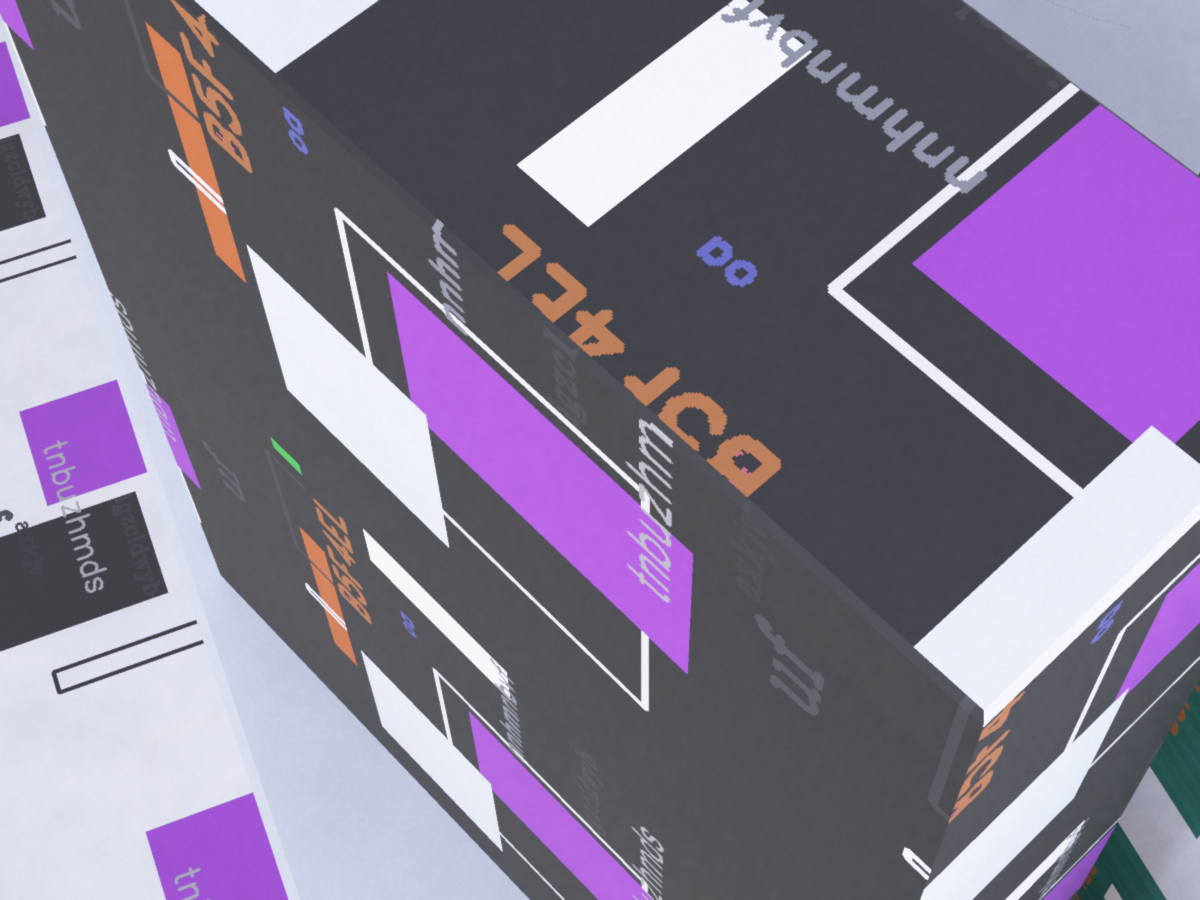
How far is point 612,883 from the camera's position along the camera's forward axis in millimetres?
323

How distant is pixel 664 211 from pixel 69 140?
0.12m

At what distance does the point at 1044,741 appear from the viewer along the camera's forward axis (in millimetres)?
207

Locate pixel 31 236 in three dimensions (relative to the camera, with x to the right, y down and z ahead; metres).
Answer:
(-0.396, -0.149, 1.504)

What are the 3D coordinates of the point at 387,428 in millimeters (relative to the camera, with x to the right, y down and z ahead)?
(-25, -3, 258)

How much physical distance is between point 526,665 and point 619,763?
0.02 metres

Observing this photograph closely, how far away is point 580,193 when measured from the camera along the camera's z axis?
20.3 centimetres

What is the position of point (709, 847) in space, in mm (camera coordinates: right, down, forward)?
(14, 49, 268)

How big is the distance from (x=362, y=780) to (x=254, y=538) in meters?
0.06

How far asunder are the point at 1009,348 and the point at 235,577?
0.24m

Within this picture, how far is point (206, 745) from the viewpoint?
1.32 meters

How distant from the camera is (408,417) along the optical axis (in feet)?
0.82

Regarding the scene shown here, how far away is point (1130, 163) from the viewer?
0.668 feet

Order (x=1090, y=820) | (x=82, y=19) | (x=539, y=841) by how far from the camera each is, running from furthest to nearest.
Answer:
(x=539, y=841) > (x=1090, y=820) > (x=82, y=19)

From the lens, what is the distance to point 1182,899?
1.012 ft

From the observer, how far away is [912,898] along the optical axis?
0.22 metres

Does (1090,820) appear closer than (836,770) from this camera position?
No

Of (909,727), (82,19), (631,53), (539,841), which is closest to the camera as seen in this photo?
(909,727)

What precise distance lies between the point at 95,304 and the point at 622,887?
0.637 ft

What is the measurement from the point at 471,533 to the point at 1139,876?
0.12 metres

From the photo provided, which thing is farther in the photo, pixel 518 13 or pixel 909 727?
pixel 518 13

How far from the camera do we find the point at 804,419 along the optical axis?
191 millimetres
